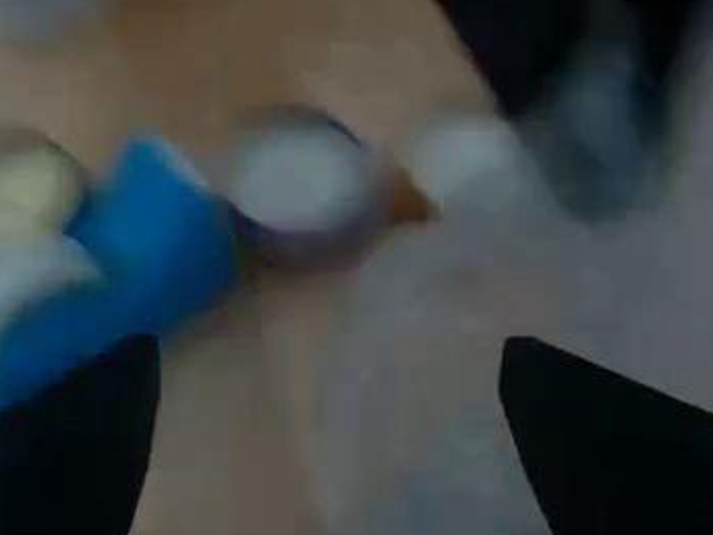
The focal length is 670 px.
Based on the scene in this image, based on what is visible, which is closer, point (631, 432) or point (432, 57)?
point (631, 432)

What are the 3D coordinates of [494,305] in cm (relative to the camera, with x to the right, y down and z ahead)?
(5.6, 1.6, 28.9)

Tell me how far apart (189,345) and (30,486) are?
218 millimetres

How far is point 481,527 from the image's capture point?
0.816 ft

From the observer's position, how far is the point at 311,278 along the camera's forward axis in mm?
291

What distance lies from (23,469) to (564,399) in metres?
0.066

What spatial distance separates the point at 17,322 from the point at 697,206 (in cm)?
28.6

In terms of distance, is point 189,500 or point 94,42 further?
point 94,42

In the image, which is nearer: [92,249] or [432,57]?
[92,249]

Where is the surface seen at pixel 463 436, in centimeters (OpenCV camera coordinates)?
(3.9, 6.4, 26.3)

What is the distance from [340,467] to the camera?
10.03 inches

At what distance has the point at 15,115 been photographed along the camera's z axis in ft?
1.079

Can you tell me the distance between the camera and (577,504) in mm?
91

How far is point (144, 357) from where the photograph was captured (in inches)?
3.76

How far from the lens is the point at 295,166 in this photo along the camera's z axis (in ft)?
0.898

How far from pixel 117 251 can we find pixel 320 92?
148 mm

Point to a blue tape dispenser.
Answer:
(65,293)

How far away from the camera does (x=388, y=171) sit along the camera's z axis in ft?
0.940
